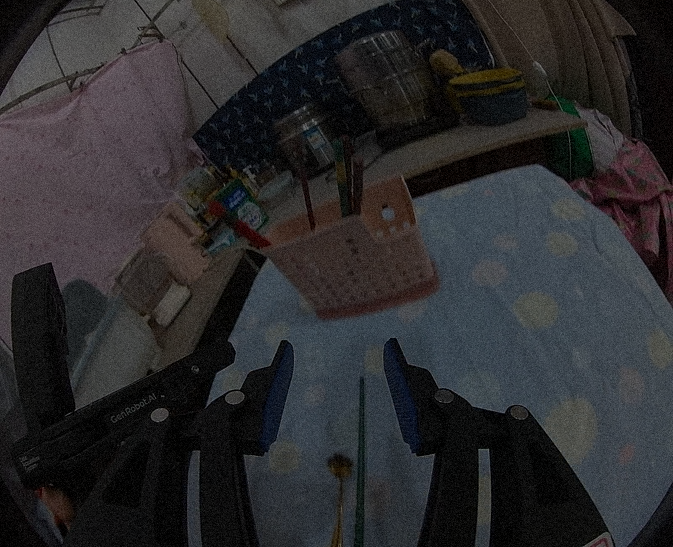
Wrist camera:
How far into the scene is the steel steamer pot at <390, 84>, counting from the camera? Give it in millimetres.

579 mm

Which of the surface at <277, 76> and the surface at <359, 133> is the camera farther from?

the surface at <359, 133>

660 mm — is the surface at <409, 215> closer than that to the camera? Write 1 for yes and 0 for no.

1

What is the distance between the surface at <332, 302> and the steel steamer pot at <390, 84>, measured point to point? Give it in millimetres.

654 mm

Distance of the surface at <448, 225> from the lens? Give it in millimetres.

398 mm

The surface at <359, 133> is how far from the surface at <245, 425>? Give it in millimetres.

1250 mm

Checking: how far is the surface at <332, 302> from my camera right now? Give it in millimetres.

363 mm

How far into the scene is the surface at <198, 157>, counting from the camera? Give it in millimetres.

1134 mm

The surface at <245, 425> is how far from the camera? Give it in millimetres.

66 mm

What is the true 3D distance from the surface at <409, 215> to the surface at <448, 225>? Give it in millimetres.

133 mm

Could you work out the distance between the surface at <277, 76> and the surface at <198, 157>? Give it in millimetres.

604 mm

